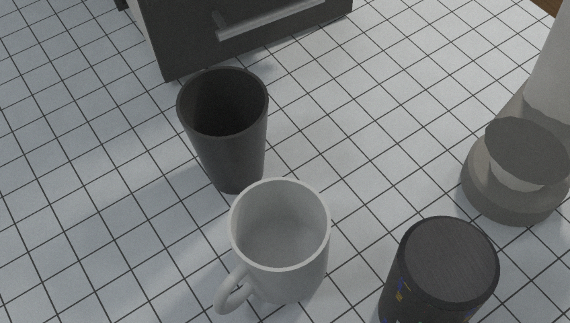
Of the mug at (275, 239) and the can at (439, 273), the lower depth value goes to the can.
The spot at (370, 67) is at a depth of 604 mm.
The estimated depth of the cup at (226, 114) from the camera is 507 mm.
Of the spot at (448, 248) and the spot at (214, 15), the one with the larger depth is the spot at (214, 15).
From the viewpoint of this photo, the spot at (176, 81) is 601 mm away.
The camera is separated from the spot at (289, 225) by 501 mm.
